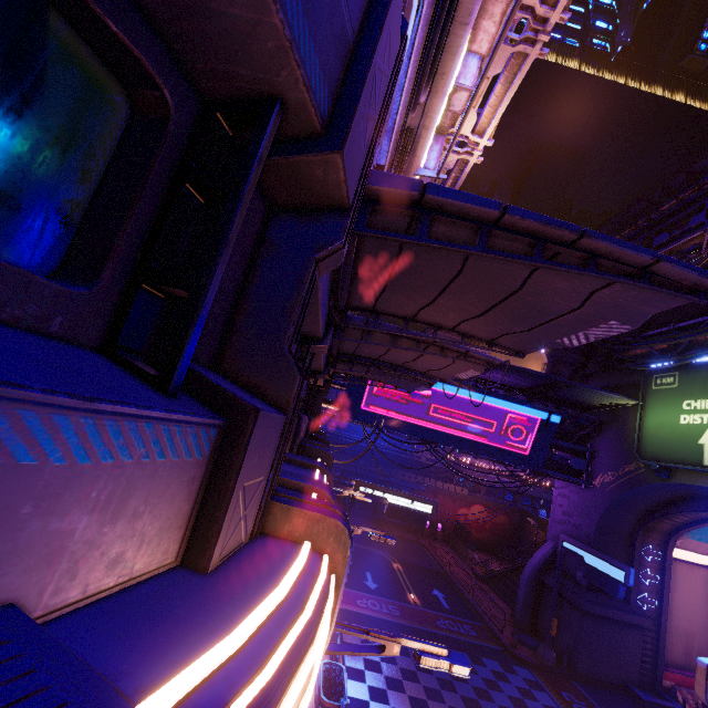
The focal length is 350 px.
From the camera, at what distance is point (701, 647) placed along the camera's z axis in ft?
75.3

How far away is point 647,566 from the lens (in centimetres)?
2258

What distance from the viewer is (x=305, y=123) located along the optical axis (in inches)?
77.9

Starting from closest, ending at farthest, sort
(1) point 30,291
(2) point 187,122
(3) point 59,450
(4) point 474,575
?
1. (3) point 59,450
2. (1) point 30,291
3. (2) point 187,122
4. (4) point 474,575

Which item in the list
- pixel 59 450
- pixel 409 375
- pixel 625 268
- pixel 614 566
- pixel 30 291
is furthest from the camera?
pixel 614 566

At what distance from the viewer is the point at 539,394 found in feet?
76.6

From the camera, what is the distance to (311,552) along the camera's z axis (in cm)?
217

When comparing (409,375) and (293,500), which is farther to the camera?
(409,375)

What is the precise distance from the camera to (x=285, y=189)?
2328mm

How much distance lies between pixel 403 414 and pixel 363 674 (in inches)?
516

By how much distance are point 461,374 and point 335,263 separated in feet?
29.0

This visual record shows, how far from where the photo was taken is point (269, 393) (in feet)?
7.40

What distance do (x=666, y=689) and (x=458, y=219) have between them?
3321cm

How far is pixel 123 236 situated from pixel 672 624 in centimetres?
3504

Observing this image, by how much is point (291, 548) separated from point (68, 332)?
164 cm

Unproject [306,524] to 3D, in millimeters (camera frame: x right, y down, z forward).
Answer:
(-304, 1106, 2291)

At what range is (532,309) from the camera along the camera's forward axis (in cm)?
546

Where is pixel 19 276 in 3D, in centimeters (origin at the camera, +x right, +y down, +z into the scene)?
(-120, -28, 127)

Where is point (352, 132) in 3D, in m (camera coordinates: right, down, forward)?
(-0.01, -1.32, 2.10)

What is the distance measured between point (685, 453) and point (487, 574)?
2184 centimetres

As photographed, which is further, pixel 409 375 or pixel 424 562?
pixel 424 562

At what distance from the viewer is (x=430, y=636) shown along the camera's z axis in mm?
20812

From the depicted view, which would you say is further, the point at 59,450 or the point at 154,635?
the point at 154,635
